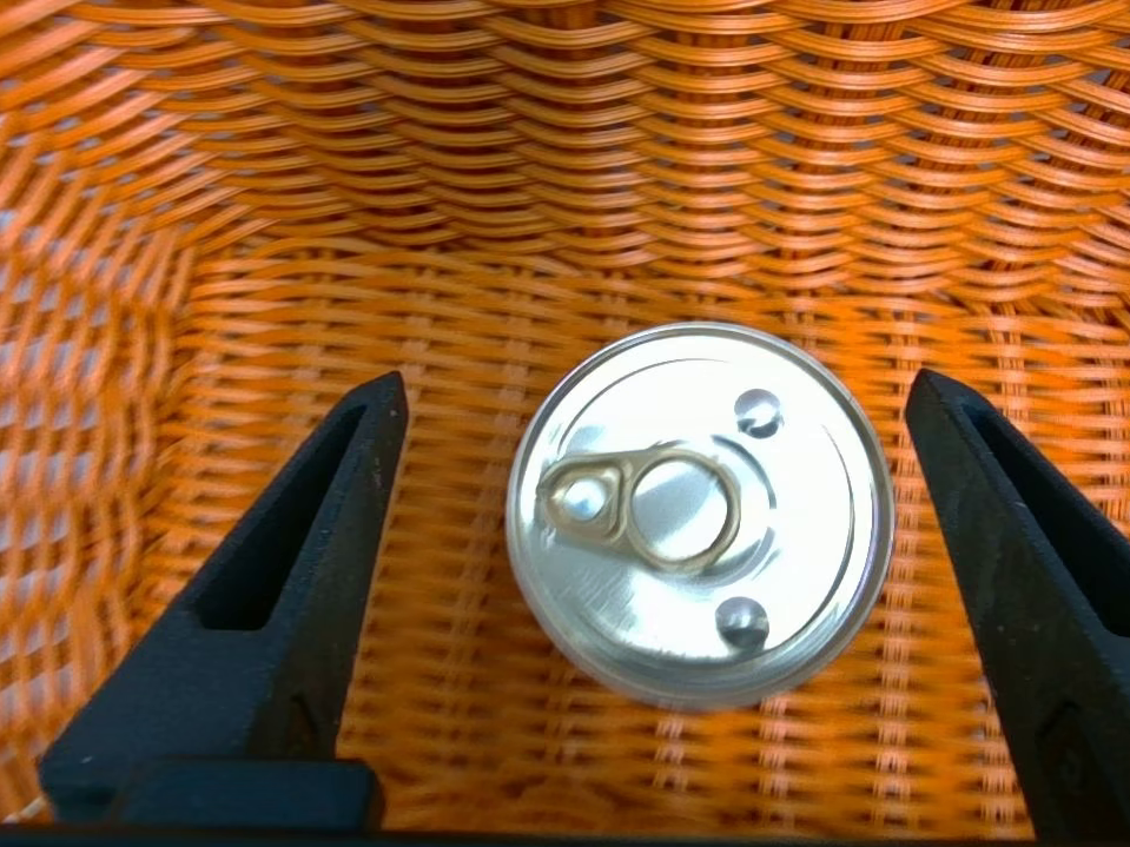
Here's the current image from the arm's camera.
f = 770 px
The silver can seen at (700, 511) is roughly 6.9 centimeters across.
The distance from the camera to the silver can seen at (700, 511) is 13.7 centimeters.
